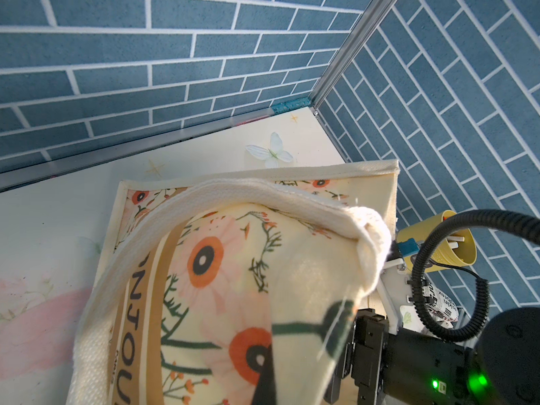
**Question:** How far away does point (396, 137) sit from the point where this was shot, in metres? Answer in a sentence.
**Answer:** The distance from the camera to point (396, 137) is 0.587 metres.

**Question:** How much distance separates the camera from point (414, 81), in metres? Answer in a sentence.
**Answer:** The z-distance from the camera to point (414, 81) is 0.519 metres.

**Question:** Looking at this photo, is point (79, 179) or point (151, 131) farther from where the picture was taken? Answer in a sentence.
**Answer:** Ranking point (79, 179) and point (151, 131) by depth, the farther comes out as point (151, 131).

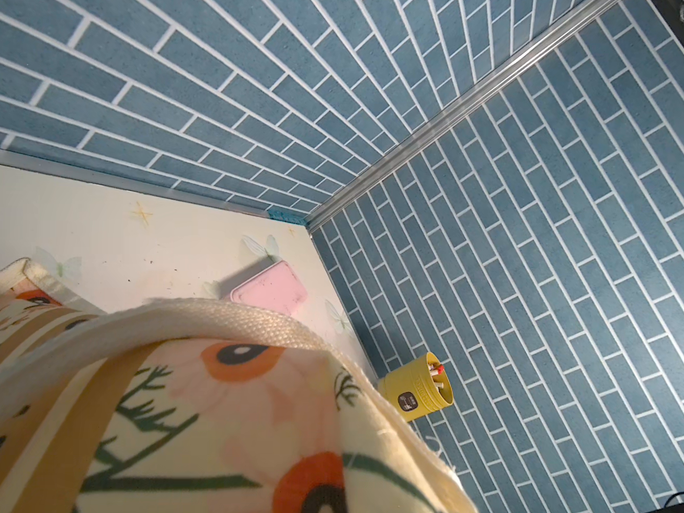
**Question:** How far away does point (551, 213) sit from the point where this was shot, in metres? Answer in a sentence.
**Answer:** The distance from the camera to point (551, 213) is 0.749 metres.

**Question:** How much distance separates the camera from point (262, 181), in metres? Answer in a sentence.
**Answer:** The z-distance from the camera to point (262, 181) is 0.723 metres.

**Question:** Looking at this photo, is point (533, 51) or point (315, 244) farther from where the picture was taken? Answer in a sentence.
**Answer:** Ranking point (533, 51) and point (315, 244) by depth, the farther comes out as point (315, 244).

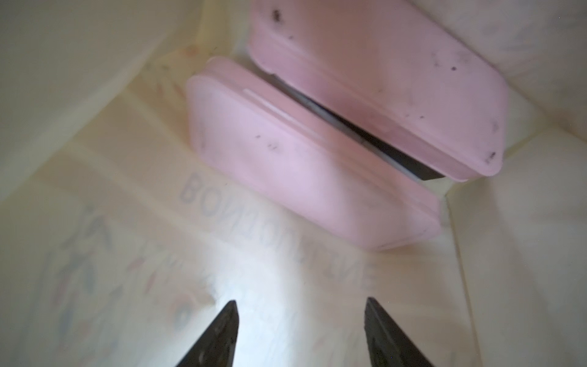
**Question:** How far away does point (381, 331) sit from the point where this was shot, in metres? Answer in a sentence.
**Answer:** The distance from the camera to point (381, 331) is 0.075 metres.

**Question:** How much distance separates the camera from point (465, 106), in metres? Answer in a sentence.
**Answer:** The z-distance from the camera to point (465, 106) is 0.135 metres.

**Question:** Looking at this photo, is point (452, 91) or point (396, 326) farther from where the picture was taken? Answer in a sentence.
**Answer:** Ranking point (452, 91) and point (396, 326) by depth, the farther comes out as point (452, 91).

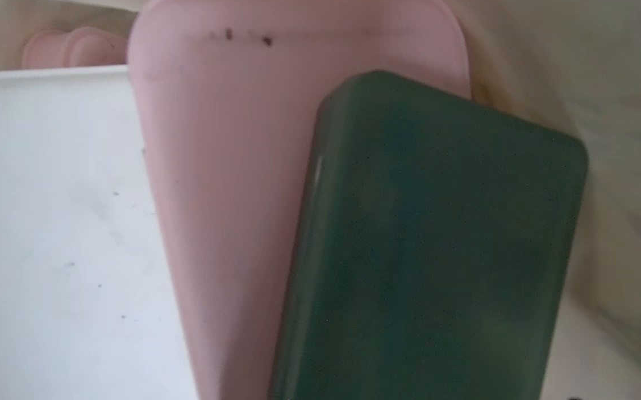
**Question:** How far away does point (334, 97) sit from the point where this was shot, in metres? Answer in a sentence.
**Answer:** The distance from the camera to point (334, 97) is 0.092 metres.

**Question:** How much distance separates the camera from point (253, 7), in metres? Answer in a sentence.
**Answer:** The z-distance from the camera to point (253, 7) is 0.104 metres.

